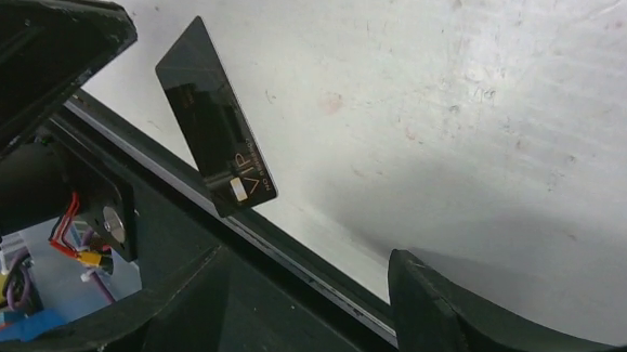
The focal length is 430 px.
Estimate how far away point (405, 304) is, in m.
0.125
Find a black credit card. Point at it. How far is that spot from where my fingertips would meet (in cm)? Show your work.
Where the fingertips would meet: pixel (308, 256), depth ≈ 14.9 cm
Black credit card: pixel (214, 127), depth ≈ 20.3 cm
Ahead = object depth − fingertip depth = 20.3 − 14.9 = 5.4 cm
Right of the fingertips ≈ -4.6 cm
Down from the fingertips ≈ -5.4 cm
Distance = √(ahead² + right² + down²) = √(5.4² + (-4.6)² + (-5.4)²) = 8.9 cm
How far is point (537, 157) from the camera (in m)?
0.111
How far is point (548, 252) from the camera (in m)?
0.117
